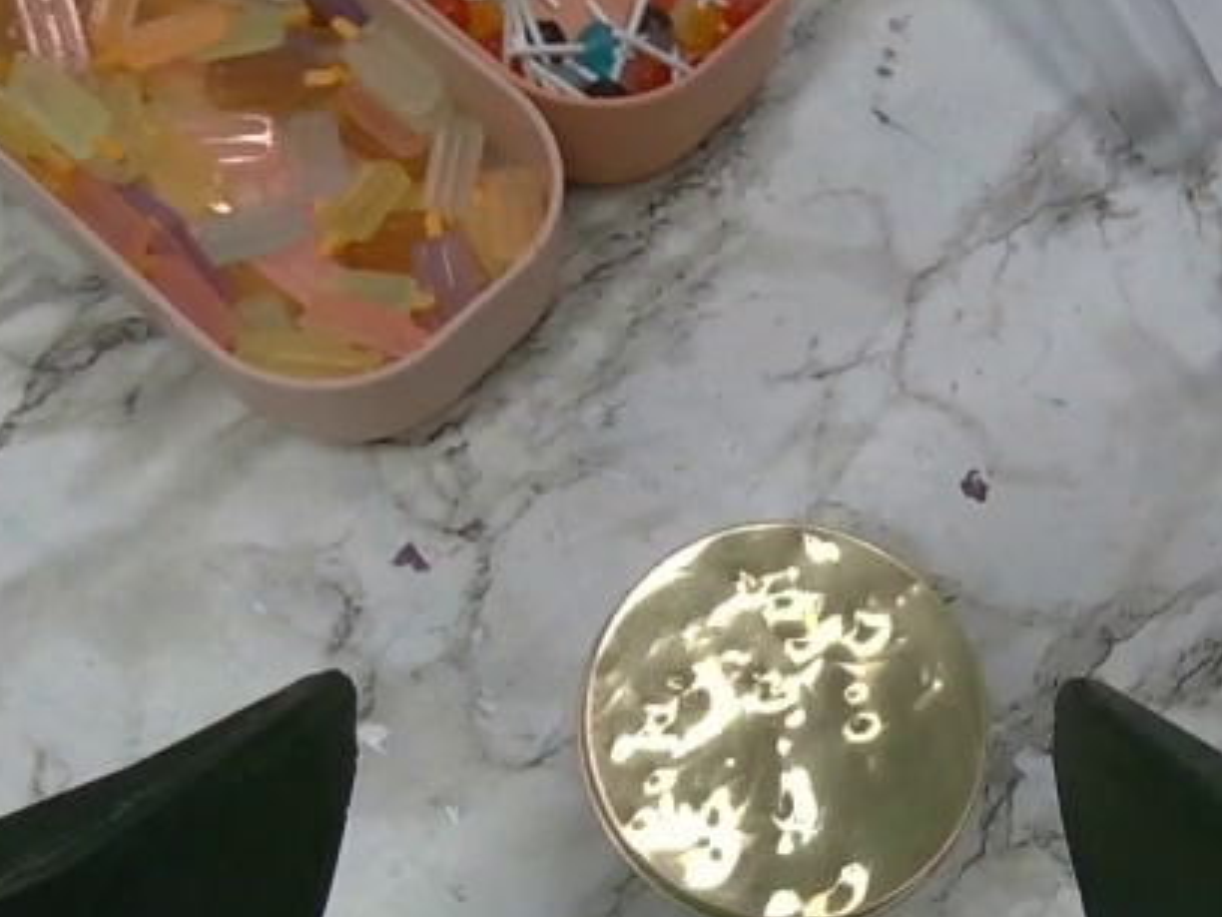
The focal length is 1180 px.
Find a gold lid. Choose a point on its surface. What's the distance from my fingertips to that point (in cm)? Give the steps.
Where the fingertips would meet: pixel (702, 706), depth ~ 14.9 cm
Gold lid: pixel (783, 708), depth ~ 23.5 cm
Ahead = object depth - fingertip depth = 23.5 - 14.9 = 8.6 cm
Right of the fingertips ~ 1.2 cm
Down from the fingertips ~ 1.1 cm
Total distance = sqrt(ahead**2 + right**2 + down**2) = sqrt(8.6**2 + 1.2**2 + 1.1**2) = 8.8 cm
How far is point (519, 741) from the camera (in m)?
0.292
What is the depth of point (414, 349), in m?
0.298
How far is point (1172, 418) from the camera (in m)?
0.341
